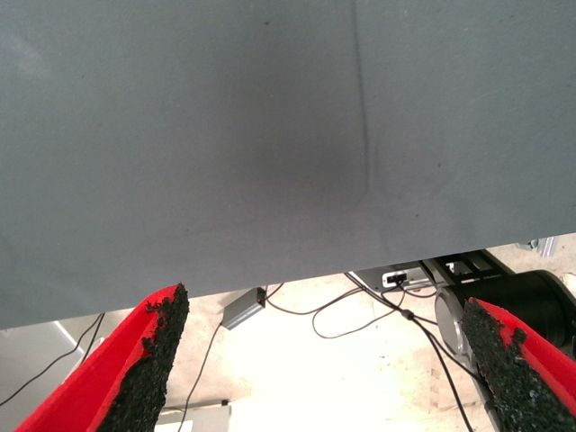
Is pixel (390, 285) nearer to the point the photo was taken from than pixel (251, 282)? Yes or no?
no
Estimate the camera's range to pixel (242, 203). Give it in millimetres.
230 millimetres
Order pixel (326, 121) and pixel (322, 310) by distance to the camera: which is closest?
pixel (326, 121)
Now find how far pixel (251, 282) is from pixel (326, 121). Give it in millimetres.
133 millimetres
Pixel (54, 58) is it farther from camera than pixel (492, 330)? Yes or no?
yes
